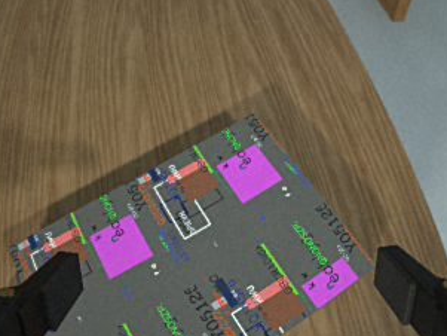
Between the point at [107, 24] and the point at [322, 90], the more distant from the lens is the point at [107, 24].
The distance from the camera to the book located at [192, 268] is 28.3 cm.
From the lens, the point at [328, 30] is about 42.9 cm away.
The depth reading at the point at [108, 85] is 40.4 cm.
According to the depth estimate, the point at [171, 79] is 40.3 cm from the camera.
